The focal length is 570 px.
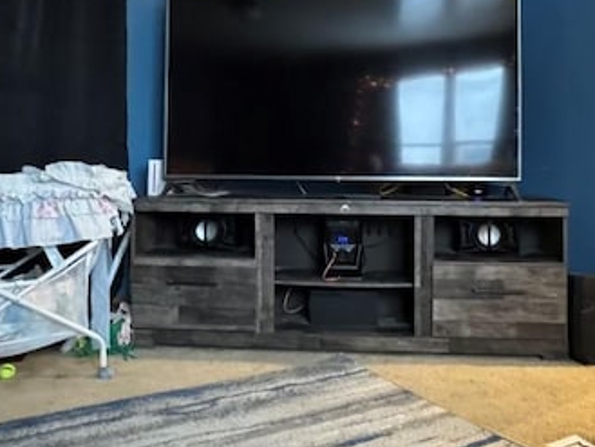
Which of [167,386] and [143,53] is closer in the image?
[167,386]

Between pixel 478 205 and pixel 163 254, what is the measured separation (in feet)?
4.26

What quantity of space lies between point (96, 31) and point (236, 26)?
2.01 feet

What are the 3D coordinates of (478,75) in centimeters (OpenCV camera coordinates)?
(77, -63, 232)

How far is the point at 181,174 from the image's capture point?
2.51 m

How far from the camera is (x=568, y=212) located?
88.0 inches

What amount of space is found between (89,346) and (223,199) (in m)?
0.79

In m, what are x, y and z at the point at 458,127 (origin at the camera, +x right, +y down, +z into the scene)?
(0.69, -0.41, 2.35)

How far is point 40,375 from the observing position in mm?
2144

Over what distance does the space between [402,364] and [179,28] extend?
1682 mm

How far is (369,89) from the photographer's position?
2392 millimetres

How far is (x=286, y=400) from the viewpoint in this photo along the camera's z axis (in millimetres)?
1297

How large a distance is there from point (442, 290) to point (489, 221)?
367mm

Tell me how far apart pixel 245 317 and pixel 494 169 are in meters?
1.20

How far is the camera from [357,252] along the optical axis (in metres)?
2.44

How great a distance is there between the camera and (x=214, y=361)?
7.46 feet

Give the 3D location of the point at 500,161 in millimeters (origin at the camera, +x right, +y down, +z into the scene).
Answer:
(861, -264, 2343)

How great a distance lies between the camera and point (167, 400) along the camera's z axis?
1.29m

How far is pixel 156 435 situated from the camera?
1.17m
